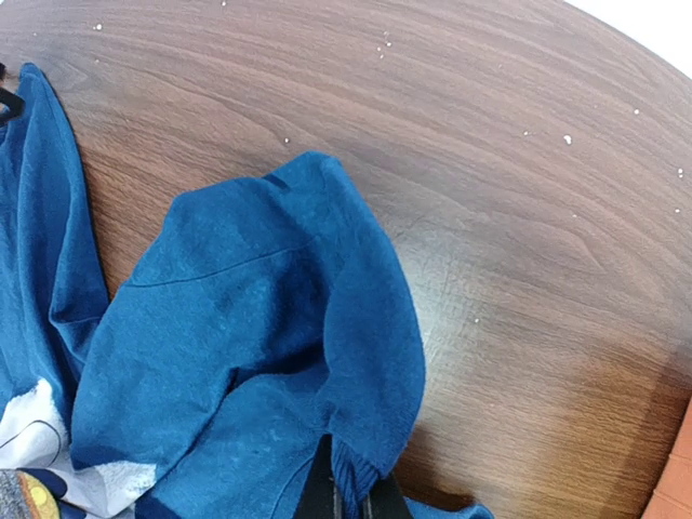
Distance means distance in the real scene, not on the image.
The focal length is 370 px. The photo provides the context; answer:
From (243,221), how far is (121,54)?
22.3cm

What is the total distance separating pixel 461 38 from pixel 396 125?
95mm

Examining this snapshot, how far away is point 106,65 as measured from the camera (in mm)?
233

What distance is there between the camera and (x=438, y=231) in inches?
7.71

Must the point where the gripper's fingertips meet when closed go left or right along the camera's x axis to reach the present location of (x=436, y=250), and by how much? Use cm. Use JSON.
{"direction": "right", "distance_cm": 4.4}

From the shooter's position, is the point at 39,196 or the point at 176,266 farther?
the point at 39,196

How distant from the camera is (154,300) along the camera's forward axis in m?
0.14

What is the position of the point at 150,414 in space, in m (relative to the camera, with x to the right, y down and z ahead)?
(-0.093, 0.073, 0.142)

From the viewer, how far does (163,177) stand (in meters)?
0.21

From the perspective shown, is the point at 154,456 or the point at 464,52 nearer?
the point at 154,456

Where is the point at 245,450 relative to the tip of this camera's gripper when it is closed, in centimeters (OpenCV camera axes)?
(-4.8, 3.1, 5.1)

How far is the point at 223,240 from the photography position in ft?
0.51

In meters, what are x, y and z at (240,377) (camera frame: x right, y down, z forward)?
(-0.051, 0.056, 0.158)

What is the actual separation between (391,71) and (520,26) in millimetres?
122

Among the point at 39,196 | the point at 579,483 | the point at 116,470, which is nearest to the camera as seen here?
the point at 116,470

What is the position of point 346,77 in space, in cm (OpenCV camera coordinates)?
(-0.3, -11.6, 21.8)

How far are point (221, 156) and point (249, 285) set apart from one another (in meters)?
0.10

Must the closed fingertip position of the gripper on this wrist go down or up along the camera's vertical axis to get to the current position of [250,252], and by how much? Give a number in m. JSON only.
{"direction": "up", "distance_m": 0.056}

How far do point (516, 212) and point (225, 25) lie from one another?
24.8 centimetres

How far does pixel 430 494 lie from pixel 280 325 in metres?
0.12

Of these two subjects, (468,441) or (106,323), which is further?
(468,441)

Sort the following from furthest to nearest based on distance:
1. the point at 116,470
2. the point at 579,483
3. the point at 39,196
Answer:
1. the point at 39,196
2. the point at 579,483
3. the point at 116,470

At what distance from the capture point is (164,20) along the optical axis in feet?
0.79

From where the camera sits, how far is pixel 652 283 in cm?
18.5

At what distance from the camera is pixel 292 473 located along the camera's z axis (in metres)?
0.14

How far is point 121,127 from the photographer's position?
218 mm

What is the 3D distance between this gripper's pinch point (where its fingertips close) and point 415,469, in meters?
0.10
